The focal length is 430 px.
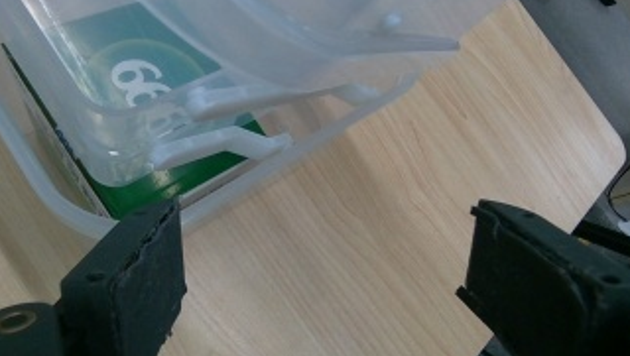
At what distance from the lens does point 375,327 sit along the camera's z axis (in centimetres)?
27.3

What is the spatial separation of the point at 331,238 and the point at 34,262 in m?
0.170

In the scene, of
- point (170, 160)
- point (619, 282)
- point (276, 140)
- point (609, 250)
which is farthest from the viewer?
point (609, 250)

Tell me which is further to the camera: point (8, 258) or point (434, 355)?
point (434, 355)

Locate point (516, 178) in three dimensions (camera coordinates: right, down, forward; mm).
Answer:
(173, 0, 379)

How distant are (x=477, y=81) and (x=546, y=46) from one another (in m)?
0.127

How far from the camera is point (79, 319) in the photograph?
0.207ft

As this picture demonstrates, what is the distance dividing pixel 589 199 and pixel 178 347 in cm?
38.9

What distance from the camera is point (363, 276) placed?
282 millimetres

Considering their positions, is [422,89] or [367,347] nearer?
[367,347]

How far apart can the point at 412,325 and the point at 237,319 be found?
0.394 feet

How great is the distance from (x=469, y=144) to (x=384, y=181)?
0.098 m

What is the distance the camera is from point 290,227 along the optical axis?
27.2 centimetres

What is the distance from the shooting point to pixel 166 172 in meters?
0.166

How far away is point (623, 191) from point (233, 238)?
1.604 m

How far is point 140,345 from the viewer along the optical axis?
72 millimetres

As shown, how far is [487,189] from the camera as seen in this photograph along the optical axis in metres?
0.359

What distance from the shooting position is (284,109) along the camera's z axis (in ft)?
0.994

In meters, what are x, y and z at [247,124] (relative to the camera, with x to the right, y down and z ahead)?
(-0.030, -0.023, 0.187)

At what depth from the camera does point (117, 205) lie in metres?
0.155

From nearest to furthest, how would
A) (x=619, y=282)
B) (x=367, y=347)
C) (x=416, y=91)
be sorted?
(x=619, y=282), (x=367, y=347), (x=416, y=91)

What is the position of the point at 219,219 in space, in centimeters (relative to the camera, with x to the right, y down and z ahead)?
(-5.8, 2.5, 25.4)

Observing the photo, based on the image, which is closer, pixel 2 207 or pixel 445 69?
pixel 2 207
